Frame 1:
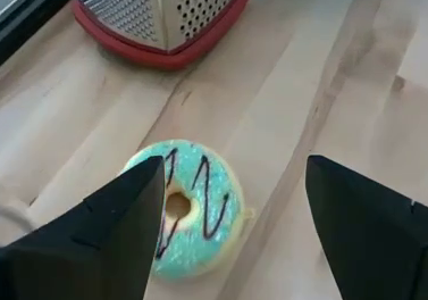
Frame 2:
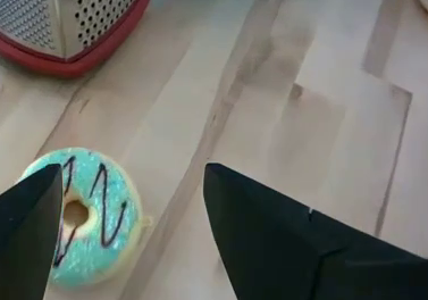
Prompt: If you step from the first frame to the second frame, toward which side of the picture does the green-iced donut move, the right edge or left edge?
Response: left edge

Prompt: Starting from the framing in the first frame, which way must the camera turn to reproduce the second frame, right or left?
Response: right

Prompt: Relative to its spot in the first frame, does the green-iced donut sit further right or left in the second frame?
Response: left

